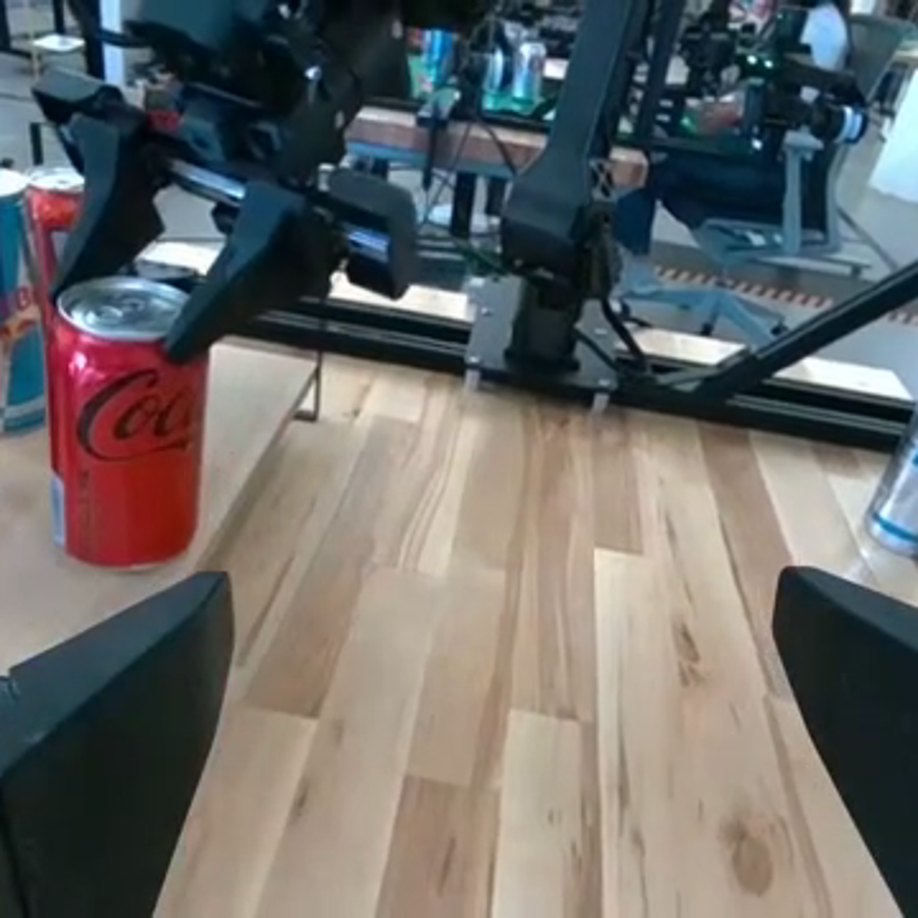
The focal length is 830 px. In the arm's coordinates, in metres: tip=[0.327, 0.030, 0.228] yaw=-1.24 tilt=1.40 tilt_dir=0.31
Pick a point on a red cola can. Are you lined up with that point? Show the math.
Red cola can: at (49, 220)
Where the gripper would land if lowered straight down: below the picture
Gap right in the picture: about -0.221 m
Gap up in the picture: about 0.376 m
Picture right, in the arm's axes = (cos(yaw), sin(yaw)) = (cos(-1.24), sin(-1.24)) = (0.325, -0.946)
Picture up, in the arm's axes = (-sin(yaw), cos(yaw)) = (0.946, 0.325)
Move = gap right * picture right + gap up * picture up = -0.221 * (0.325, -0.946) + 0.376 * (0.946, 0.325) = (0.284, 0.331) m
Target = tip + move = (0.327, 0.030) + (0.284, 0.331) = (0.611, 0.361) m
Distance to move = sqrt(0.284^2 + 0.331^2) = 0.436 m
Lined up (within 0.02 m)? 0.436 >= 0.02, so no
